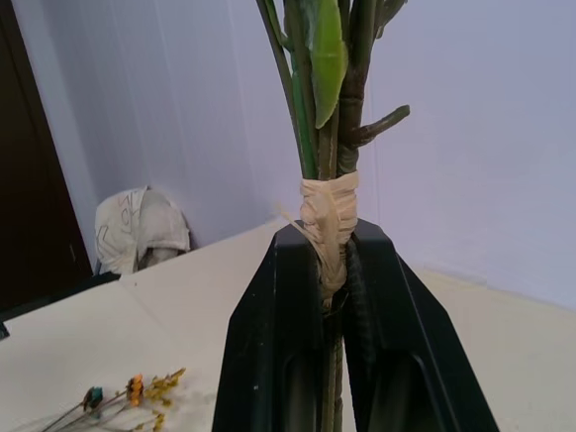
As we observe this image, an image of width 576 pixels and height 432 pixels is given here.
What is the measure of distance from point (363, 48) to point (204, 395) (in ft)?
1.427

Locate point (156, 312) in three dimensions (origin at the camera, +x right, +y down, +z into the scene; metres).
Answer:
(-0.209, 0.154, 0.624)

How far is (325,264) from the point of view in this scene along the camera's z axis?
0.257 ft

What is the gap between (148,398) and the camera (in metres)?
0.432

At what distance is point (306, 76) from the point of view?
75 mm

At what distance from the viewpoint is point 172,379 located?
45.1 centimetres

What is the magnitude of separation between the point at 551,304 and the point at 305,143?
0.570 meters

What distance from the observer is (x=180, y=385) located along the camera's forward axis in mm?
444

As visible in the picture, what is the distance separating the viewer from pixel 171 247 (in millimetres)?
1237

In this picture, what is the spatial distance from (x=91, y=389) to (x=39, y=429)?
57mm

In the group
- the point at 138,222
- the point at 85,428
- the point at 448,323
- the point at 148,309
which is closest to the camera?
the point at 448,323

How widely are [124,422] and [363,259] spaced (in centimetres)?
43.7

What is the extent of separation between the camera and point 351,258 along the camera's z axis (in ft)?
0.249

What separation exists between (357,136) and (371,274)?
28 mm

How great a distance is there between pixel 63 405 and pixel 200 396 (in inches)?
6.20

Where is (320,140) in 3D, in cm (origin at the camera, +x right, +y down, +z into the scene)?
(0.6, -1.5, 7.8)

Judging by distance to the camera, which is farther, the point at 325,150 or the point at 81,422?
the point at 81,422

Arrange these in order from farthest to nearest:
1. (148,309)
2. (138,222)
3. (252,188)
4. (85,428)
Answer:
(138,222) → (252,188) → (148,309) → (85,428)

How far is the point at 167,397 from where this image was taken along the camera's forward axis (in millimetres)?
431

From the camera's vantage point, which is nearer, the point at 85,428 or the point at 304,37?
the point at 304,37

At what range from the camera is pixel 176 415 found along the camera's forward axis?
0.406 meters

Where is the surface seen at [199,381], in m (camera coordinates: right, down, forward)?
(-0.101, 0.190, 0.448)

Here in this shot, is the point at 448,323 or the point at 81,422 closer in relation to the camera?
the point at 448,323
